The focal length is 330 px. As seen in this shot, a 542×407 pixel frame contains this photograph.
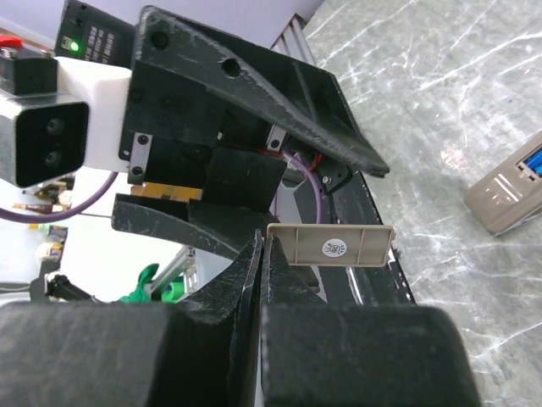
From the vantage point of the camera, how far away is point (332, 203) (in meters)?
0.49

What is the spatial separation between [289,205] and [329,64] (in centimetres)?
24.7

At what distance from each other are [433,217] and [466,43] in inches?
7.84

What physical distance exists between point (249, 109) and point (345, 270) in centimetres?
33.7

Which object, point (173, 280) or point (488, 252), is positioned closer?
point (488, 252)

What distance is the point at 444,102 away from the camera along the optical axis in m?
0.38

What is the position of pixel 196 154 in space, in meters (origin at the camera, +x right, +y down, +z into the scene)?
(-0.048, -0.028, 0.199)

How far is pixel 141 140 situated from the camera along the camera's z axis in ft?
0.59

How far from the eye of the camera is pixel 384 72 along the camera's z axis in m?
0.46

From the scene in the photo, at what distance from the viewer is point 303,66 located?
0.18 meters

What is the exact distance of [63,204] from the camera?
2250 millimetres

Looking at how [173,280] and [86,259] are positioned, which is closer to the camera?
[173,280]

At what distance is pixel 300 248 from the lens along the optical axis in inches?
6.01

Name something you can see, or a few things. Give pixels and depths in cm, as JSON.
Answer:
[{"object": "remote control", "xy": [506, 194], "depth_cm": 29.2}, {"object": "beige battery cover", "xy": [334, 247], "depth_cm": 15.3}]

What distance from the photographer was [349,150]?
13.8 centimetres

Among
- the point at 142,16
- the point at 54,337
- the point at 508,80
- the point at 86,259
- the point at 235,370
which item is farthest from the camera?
the point at 86,259

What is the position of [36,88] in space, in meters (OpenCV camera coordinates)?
(-0.107, -0.050, 0.146)

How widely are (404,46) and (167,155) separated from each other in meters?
0.38
